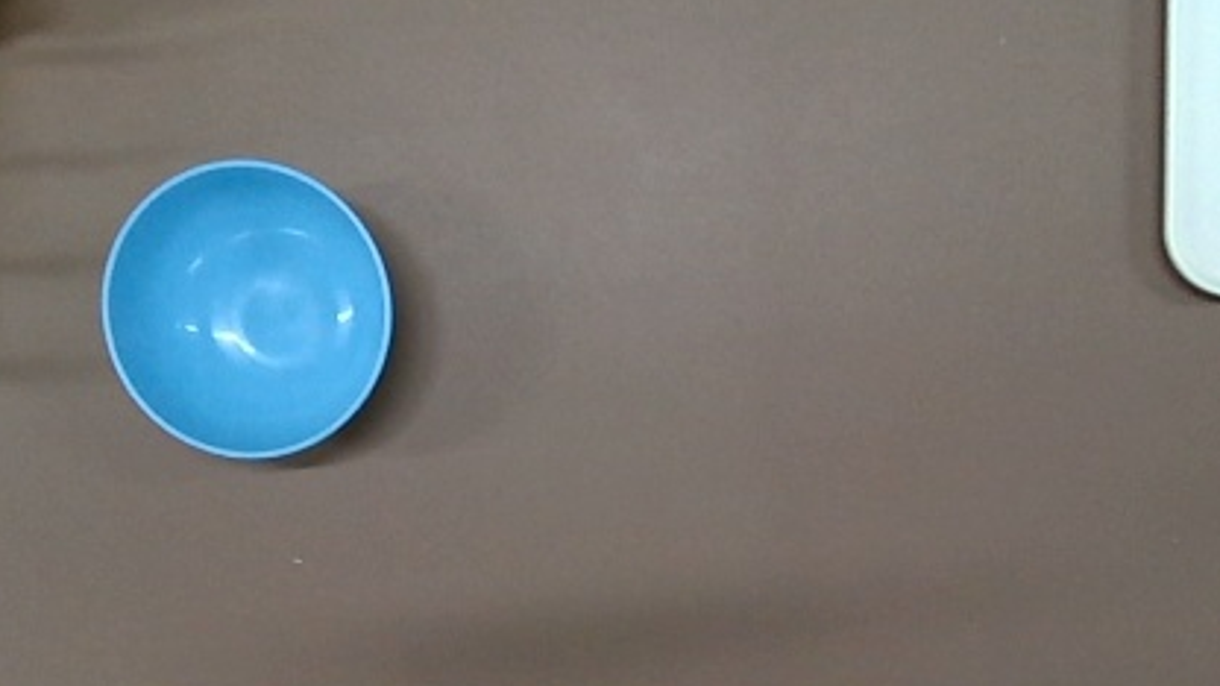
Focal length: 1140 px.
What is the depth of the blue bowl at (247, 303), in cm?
52.4
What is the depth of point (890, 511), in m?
0.565
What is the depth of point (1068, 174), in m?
0.541
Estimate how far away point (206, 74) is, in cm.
55.5
